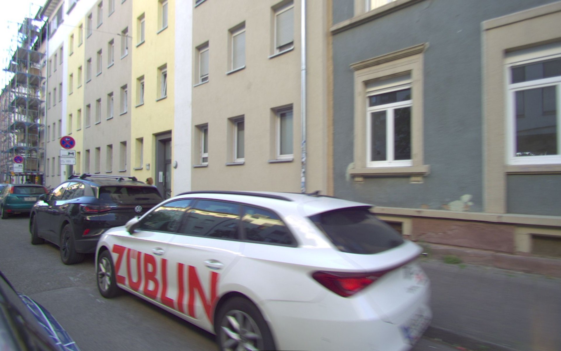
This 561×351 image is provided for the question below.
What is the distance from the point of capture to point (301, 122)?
7.12 metres

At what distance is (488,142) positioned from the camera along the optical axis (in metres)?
4.85

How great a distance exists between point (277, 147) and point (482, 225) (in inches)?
192

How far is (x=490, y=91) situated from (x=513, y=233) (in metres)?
2.24

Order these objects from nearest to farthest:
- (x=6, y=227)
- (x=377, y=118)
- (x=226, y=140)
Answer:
(x=377, y=118) → (x=226, y=140) → (x=6, y=227)

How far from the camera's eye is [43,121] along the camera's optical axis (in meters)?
27.4

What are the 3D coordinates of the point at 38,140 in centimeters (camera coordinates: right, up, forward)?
(-2251, 309, 2756)

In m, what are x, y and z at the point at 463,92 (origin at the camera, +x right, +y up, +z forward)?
(3.28, 1.38, 5.09)

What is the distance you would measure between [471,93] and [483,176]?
138 cm

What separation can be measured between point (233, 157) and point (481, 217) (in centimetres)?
652

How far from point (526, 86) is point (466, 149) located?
4.10ft

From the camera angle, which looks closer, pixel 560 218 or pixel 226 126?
pixel 560 218

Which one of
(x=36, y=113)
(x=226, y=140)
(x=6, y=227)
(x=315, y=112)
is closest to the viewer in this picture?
(x=315, y=112)

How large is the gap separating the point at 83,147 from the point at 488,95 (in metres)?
20.9

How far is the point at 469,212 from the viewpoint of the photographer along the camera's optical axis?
4.99m

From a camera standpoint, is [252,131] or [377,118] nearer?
[377,118]

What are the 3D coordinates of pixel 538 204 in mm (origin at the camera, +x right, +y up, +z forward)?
(3978, -438, 4429)

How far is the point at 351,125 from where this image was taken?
6.45 metres

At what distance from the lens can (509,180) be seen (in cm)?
463

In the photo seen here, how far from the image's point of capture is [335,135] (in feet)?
22.2

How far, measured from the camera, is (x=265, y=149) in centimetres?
795

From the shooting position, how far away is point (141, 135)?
42.7 ft

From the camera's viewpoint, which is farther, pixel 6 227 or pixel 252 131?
pixel 6 227
